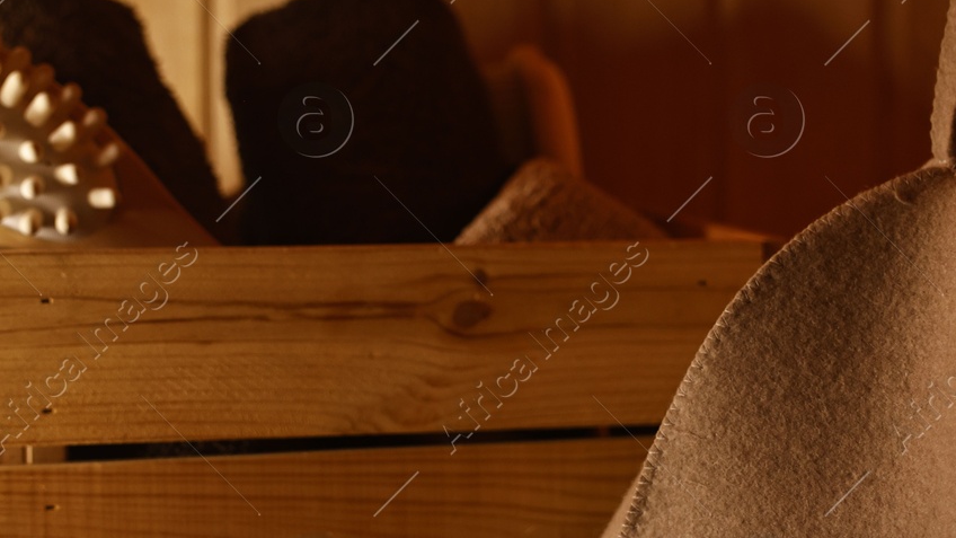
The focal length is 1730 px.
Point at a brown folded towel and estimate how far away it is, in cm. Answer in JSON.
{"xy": [365, 117], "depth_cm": 88.0}
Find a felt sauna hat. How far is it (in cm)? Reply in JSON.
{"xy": [920, 522], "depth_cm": 61.8}
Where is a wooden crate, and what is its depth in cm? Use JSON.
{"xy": [302, 429], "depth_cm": 75.3}
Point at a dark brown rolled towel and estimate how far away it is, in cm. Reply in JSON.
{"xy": [105, 78], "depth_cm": 81.8}
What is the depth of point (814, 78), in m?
1.10
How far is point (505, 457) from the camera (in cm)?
77.1
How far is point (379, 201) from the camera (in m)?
0.87
